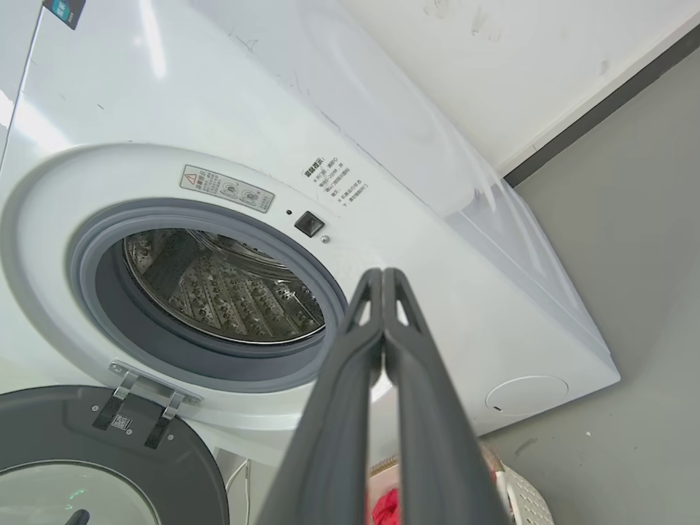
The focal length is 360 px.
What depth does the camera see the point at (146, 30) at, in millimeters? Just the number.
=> 248
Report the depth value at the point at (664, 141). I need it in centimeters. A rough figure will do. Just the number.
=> 62
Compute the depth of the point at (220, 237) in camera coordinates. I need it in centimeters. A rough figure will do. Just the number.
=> 86
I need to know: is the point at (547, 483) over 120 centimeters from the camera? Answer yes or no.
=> No.
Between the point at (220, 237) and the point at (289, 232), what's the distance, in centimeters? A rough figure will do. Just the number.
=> 55
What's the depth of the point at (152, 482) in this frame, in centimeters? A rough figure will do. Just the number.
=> 54
